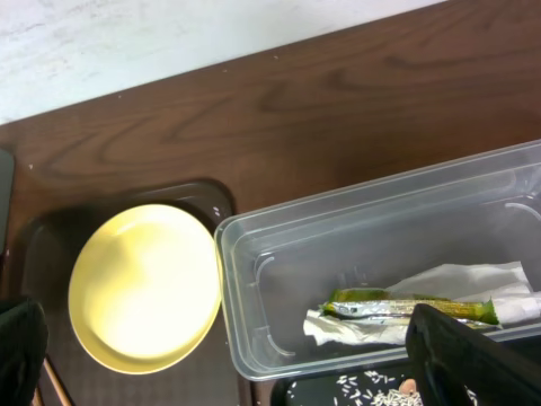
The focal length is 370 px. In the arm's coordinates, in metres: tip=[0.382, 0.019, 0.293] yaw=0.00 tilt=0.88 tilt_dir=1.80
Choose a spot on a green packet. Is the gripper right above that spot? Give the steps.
Green packet: pixel (354, 303)
Where the gripper would land: (303, 357)
Gap right in the picture: about 0.052 m
Gap up in the picture: about 0.044 m
Picture right, in the arm's axes = (cos(yaw), sin(yaw)) = (cos(0.00), sin(0.00)) = (1.000, 0.000)
Picture up, in the arm's axes = (-sin(yaw), cos(yaw)) = (0.000, 1.000)
Move = gap right * picture right + gap up * picture up = 0.052 * (1.000, 0.000) + 0.044 * (0.000, 1.000) = (0.052, 0.044) m
Goal = tip + move = (0.382, 0.019) + (0.052, 0.044) = (0.434, 0.063) m
Distance to move = sqrt(0.052^2 + 0.044^2) = 0.068 m
Lined up (within 0.02 m)? 0.068 >= 0.02, so no
